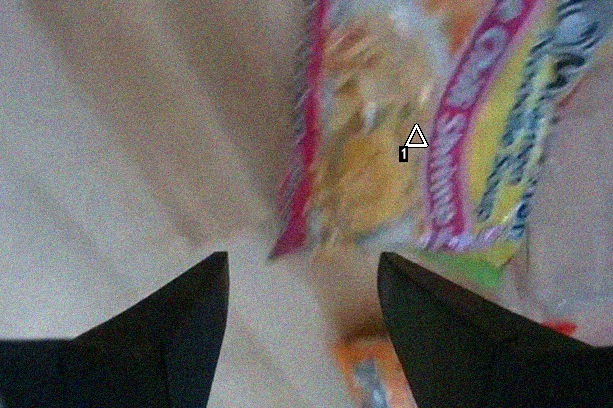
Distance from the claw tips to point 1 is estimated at 6.2 cm.
